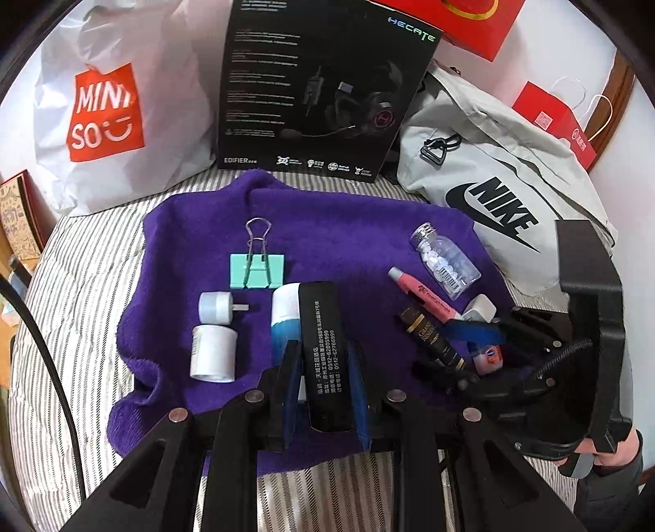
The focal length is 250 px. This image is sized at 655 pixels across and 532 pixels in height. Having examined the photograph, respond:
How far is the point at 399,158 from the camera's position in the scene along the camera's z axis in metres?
0.32

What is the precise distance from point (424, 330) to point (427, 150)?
218mm

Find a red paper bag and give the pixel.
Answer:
(561, 122)

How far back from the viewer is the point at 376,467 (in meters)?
0.14

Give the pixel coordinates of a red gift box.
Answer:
[467, 20]

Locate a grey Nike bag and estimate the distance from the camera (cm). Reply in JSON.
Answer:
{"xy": [503, 192], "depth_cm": 23.2}

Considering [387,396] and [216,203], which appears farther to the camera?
[216,203]

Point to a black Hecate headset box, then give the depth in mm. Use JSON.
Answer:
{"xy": [323, 90], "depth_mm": 202}

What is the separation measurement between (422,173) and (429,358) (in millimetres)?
231

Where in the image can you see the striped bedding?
(73, 262)

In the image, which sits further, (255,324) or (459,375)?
(255,324)

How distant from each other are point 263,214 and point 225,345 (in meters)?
0.12

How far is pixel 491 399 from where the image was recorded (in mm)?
115

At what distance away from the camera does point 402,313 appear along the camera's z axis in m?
0.20

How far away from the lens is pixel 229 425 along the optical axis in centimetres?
6.4

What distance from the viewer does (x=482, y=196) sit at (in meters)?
0.25

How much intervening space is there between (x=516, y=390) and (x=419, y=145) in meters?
0.29

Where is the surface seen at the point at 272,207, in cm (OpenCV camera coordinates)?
(-4.6, -6.8, 21.4)

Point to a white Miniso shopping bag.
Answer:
(107, 110)

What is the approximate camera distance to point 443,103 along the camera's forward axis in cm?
20.3

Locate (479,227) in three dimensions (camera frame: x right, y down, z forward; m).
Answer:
(0.198, -0.072, 0.271)

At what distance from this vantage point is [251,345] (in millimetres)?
167

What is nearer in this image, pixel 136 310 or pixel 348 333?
pixel 136 310
